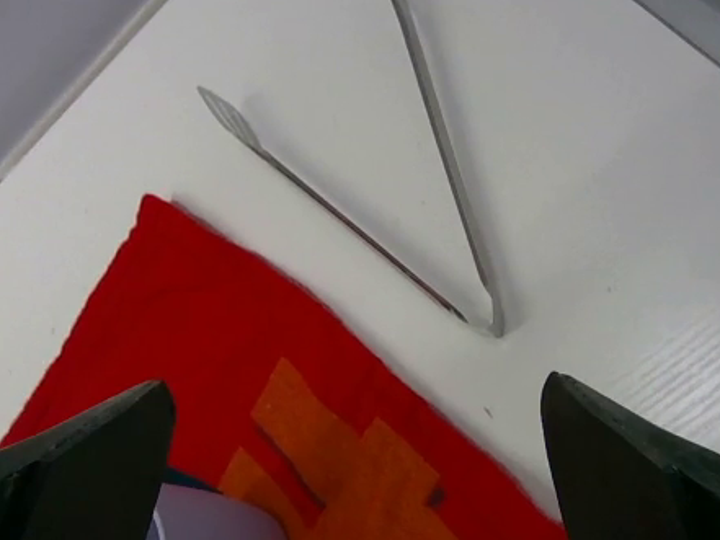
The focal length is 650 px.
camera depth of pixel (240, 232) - 43.8 centimeters
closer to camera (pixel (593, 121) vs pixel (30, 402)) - pixel (593, 121)
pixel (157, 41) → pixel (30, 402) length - 31.1 centimeters
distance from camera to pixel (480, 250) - 34.5 centimeters
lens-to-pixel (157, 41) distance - 55.9 centimeters
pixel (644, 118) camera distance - 32.7 centimeters
